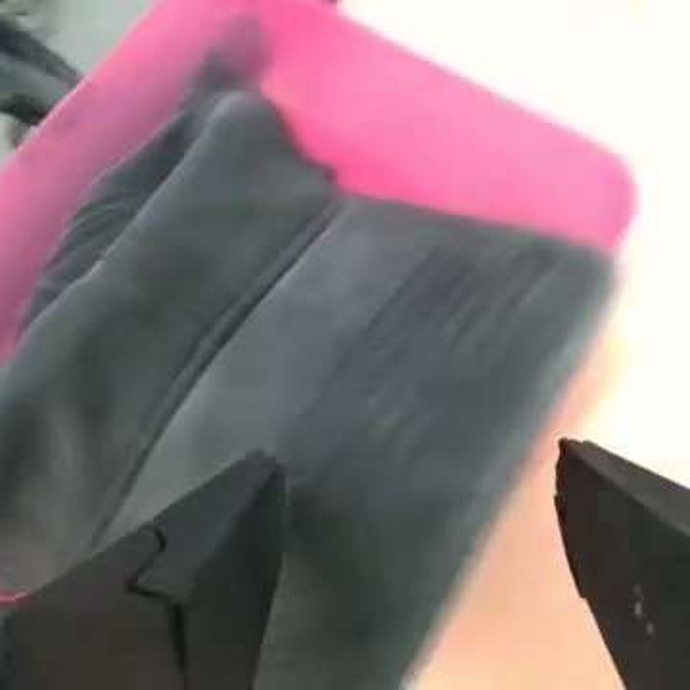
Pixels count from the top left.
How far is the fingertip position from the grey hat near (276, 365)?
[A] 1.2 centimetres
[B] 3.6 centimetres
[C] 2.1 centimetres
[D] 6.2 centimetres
[D] 6.2 centimetres
